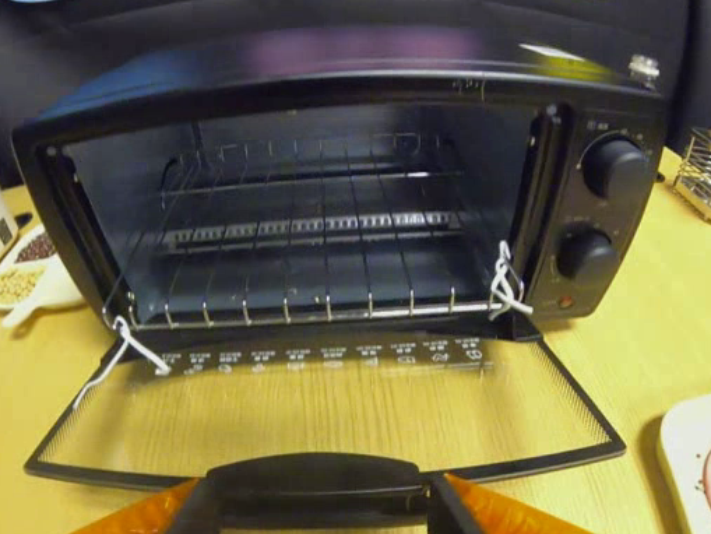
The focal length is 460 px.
Q: depth from camera for pixel (112, 189)
(in cm) Just the number.
A: 25
Q: Range to pixel (199, 452)? (in cm) Just the number.
A: 23
Q: Range to pixel (573, 18)? (in cm) Just the number.
A: 64
Q: What is the Euclidean distance between pixel (580, 168) and pixel (199, 452)? (in cm) Just the number.
A: 28
Q: does pixel (172, 25) sit further than 100 centimeters away from the lens
A: No
Q: distance camera pixel (454, 104)
(in cm) Just the number.
A: 20
Q: What's the range from the camera to pixel (580, 168)? (in cm) Just the number.
A: 22
Q: Along the viewing direction, how far away is pixel (38, 165)? (in cm) Just the number.
A: 19
